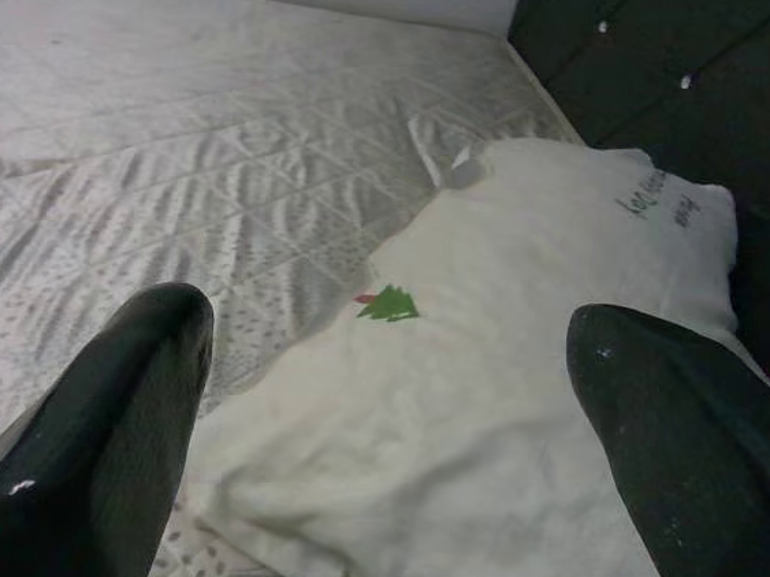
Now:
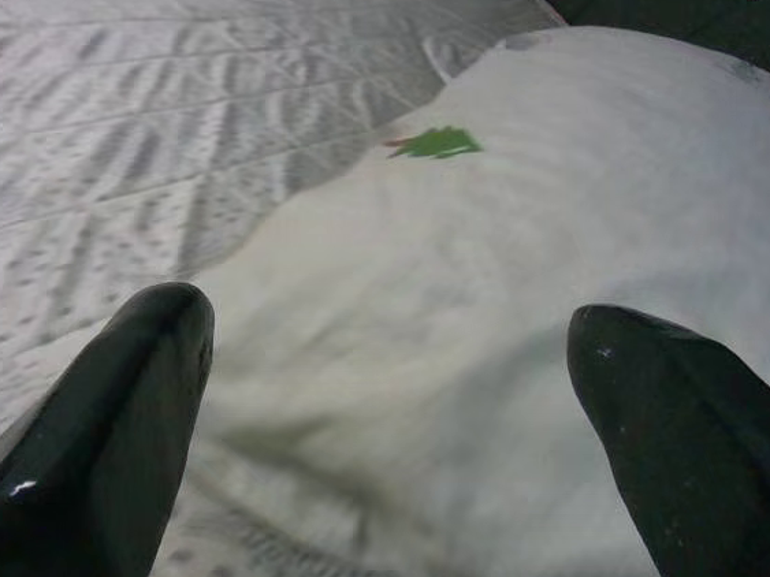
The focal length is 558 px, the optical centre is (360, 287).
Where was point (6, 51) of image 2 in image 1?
[66, 187]
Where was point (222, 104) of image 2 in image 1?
[237, 218]
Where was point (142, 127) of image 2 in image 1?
[177, 250]
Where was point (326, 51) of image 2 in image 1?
[322, 147]
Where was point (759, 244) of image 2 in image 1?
hidden
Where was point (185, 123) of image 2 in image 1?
[209, 241]
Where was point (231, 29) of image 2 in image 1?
[242, 135]
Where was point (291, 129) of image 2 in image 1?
[294, 236]
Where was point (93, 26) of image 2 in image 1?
[130, 150]
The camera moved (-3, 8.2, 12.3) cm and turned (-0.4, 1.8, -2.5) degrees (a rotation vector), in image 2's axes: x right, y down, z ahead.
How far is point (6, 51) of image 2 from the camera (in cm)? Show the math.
In image 1: (66, 187)
Lens distortion: small
Without the rotation = (66, 187) rotated by (0.4, -1.8, 2.5) degrees = (48, 168)
Parallax in y = 168 − 51 = 117 px
Pixels from centre = 168 − 287 = -119 px
Depth = (focal length × move down − pixels from centre × move ahead) ÷ parallax = (558 × 8.2 − (-119) × 12.3) ÷ 117 = (4575.6 − (-1463.7)) ÷ 117 = 6039.3 ÷ 117 = 51.6 cm
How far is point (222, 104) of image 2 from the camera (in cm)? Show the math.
In image 1: (237, 218)
Lens distortion: small
Without the rotation = (237, 218) rotated by (0.4, -1.8, 2.5) degrees = (222, 208)
Parallax in y = 208 − 104 = 104 px
Pixels from centre = 208 − 287 = -79 px
Depth = (focal length × move down − pixels from centre × move ahead) ÷ parallax = (558 × 8.2 − (-79) × 12.3) ÷ 104 = (4575.6 − (-971.7)) ÷ 104 = 5547.3 ÷ 104 = 53.3 cm
